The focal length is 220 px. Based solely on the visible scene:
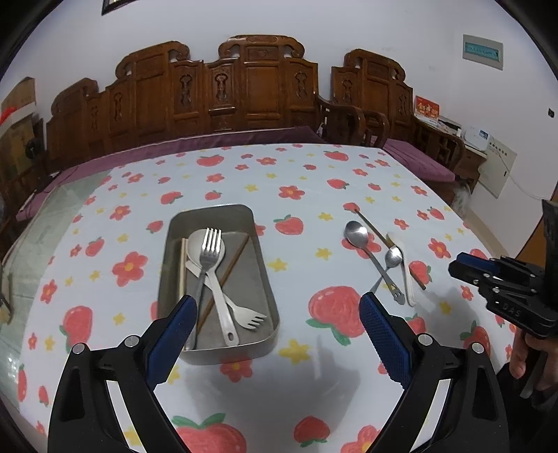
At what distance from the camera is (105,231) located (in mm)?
336

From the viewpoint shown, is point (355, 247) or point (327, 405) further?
point (355, 247)

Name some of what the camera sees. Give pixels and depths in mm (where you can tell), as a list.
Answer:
- white spoon [195,244]: 289 mm
- table [314,181]: 487 mm
- pale chopstick [182,265]: 277 mm
- metal tray [268,278]
- white plastic fork [244,313]: 236 mm
- brown chopstick [230,268]: 289 mm

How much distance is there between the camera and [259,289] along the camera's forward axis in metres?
0.272

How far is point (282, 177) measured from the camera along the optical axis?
1.616ft

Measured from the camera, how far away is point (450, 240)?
1.185 feet

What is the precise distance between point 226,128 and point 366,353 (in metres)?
1.286

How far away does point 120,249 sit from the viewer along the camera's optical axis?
307 mm

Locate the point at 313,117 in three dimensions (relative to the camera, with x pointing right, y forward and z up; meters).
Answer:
(0.219, 1.192, 0.754)

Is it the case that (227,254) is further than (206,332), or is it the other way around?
(227,254)

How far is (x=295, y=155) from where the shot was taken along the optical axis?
599mm

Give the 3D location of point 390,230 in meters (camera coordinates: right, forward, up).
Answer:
(0.213, 0.371, 0.012)

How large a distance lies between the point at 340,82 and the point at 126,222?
1.427 metres

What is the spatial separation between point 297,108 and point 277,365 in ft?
4.387

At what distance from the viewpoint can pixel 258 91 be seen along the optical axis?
1.066 meters

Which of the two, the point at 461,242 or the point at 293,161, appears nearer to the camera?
the point at 461,242

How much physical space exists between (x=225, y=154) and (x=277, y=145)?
0.584 ft

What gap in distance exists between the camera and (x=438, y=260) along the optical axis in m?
0.318
